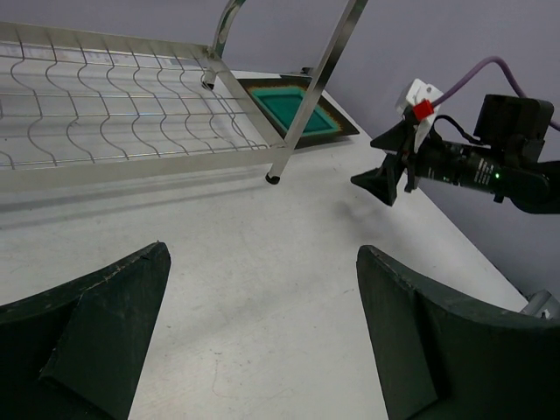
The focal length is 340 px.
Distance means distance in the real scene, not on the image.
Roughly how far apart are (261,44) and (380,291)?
0.802 metres

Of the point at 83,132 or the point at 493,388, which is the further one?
the point at 83,132

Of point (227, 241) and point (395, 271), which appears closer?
point (395, 271)

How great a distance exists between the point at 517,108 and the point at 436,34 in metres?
0.381

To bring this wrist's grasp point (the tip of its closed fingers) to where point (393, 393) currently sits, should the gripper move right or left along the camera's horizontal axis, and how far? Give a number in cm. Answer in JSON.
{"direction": "right", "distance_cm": 4.2}

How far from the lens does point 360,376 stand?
0.391 metres

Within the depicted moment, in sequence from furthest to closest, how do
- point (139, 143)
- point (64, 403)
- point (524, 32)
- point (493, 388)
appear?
point (524, 32) → point (139, 143) → point (64, 403) → point (493, 388)

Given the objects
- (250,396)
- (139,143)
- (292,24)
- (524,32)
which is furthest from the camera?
(292,24)

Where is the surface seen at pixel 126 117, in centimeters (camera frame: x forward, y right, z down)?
(53.2, -22.9, -14.9)

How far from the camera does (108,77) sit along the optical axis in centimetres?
57.6

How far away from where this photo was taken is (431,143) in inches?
18.02

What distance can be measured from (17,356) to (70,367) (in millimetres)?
19

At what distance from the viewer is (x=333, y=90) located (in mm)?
902

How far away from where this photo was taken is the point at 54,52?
1.795ft

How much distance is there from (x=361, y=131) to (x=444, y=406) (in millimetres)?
778

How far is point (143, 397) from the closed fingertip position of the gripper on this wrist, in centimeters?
23.8

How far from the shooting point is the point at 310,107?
46.7 centimetres

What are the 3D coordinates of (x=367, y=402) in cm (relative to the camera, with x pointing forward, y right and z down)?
(37.3, 10.3, 20.8)

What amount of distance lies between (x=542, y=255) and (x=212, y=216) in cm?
60.0

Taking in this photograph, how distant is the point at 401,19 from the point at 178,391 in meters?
0.802

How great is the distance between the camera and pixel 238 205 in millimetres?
498

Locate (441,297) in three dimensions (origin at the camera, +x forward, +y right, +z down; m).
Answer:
(0.086, 0.042, 0.021)

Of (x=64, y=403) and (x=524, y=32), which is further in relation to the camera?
(x=524, y=32)

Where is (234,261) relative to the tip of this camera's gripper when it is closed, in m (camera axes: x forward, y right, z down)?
(0.282, -0.044, 0.043)

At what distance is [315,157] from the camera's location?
0.655 metres

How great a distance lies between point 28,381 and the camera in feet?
0.222

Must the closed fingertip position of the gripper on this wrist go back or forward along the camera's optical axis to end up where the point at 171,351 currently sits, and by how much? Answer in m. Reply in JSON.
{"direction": "forward", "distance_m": 0.186}
